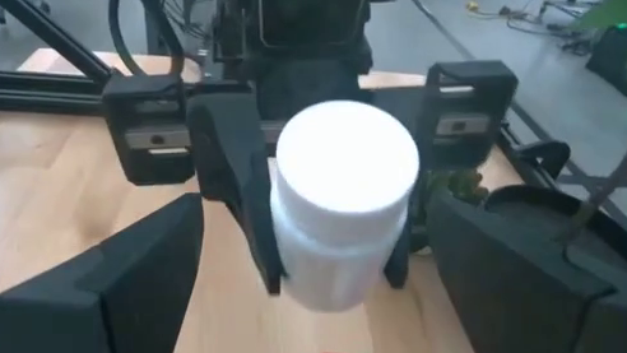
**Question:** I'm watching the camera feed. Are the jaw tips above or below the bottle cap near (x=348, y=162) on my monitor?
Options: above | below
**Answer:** below

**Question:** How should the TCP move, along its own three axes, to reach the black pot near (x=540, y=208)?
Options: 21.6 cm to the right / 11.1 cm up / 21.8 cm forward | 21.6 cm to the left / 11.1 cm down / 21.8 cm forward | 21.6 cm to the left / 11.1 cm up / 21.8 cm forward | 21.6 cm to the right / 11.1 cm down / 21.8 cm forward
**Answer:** 21.6 cm to the right / 11.1 cm down / 21.8 cm forward

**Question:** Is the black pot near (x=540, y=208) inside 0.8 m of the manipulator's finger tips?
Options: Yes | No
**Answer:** Yes

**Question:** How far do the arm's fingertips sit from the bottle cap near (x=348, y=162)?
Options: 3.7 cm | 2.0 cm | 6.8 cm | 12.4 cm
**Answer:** 2.0 cm

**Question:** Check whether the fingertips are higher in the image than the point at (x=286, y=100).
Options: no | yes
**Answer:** no

